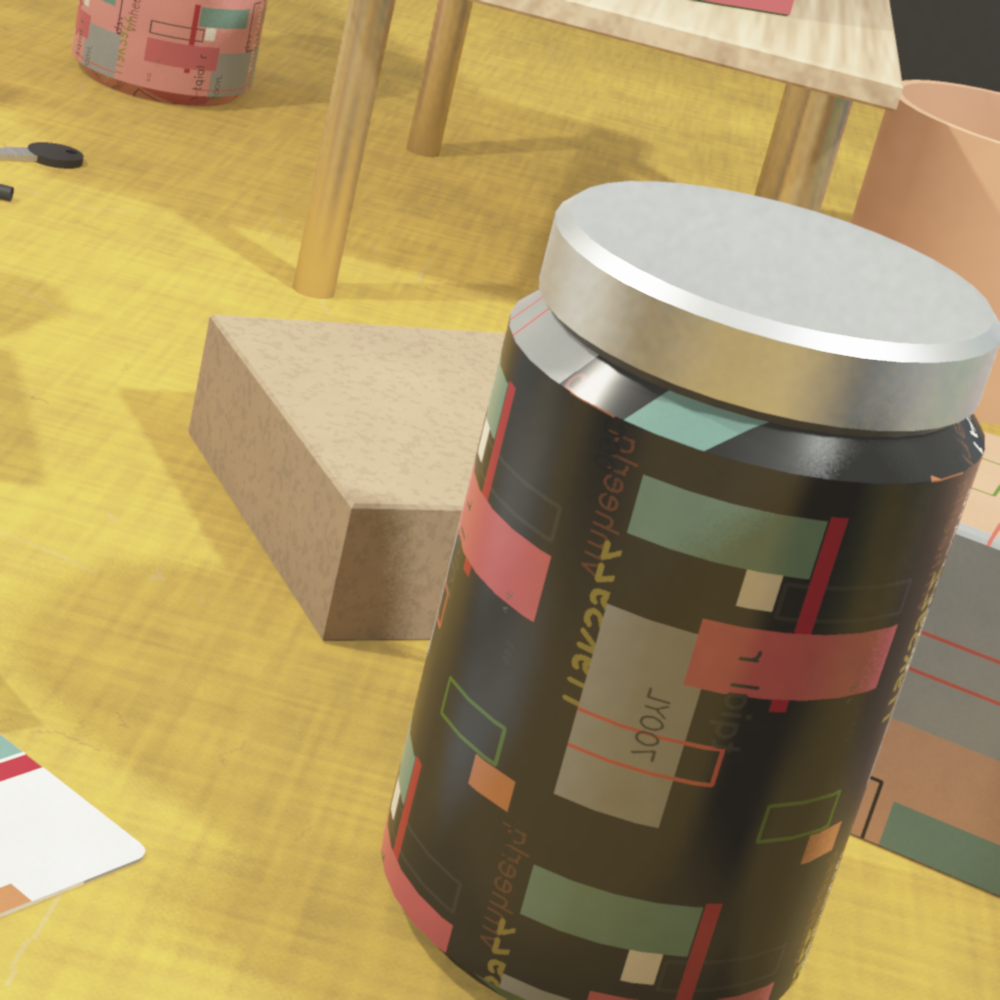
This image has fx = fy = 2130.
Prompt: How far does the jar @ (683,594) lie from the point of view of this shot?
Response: About 0.314 m

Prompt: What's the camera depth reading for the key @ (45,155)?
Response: About 0.703 m

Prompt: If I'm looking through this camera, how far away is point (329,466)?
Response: About 0.453 m

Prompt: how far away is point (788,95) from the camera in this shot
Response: About 0.793 m

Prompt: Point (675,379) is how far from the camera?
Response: About 0.307 m

